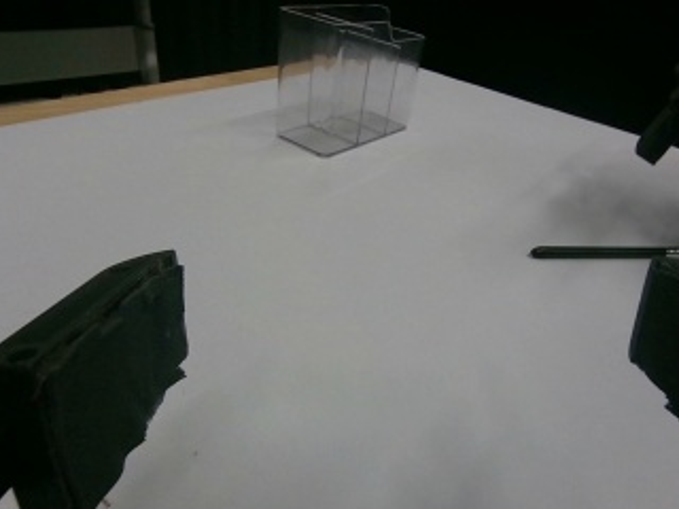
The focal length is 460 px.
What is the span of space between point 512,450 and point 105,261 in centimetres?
21.4

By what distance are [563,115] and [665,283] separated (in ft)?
1.816

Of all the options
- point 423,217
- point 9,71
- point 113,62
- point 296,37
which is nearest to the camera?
point 423,217

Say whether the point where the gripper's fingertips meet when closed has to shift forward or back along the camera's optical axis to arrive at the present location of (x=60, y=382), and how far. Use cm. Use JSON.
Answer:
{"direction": "back", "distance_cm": 5.5}

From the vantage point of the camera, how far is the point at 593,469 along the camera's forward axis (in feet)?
0.560

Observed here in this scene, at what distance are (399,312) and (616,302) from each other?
13.4 cm

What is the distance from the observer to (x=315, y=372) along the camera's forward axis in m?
0.198

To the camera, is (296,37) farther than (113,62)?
No

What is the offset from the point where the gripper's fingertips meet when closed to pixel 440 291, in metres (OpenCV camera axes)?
(0.040, 0.013, 0.140)

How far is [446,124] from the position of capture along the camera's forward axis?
1.590 feet

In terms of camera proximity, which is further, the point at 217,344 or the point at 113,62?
the point at 113,62

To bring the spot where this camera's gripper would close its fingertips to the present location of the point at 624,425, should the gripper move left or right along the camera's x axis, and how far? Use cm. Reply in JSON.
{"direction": "right", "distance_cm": 10.6}

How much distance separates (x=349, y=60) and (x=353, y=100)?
3.4 centimetres

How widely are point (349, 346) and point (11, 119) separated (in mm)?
392

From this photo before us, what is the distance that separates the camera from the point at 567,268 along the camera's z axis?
0.932 feet

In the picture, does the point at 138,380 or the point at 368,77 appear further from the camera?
the point at 368,77

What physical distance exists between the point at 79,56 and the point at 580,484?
181.3cm

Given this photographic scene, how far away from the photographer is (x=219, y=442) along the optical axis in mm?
168

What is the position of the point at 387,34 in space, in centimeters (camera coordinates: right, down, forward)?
(3.9, -17.8, 37.0)

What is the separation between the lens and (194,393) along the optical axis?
184 mm

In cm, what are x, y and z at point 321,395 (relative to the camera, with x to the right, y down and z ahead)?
(-0.7, 5.8, 18.8)

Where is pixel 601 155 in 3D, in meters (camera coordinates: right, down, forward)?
(0.268, -0.101, 0.455)

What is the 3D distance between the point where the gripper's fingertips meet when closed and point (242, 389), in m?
0.104

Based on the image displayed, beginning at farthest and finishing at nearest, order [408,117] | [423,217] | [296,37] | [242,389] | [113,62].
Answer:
1. [113,62]
2. [408,117]
3. [296,37]
4. [423,217]
5. [242,389]

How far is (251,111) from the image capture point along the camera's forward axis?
451mm

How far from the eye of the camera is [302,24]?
0.346 metres

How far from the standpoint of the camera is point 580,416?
191mm
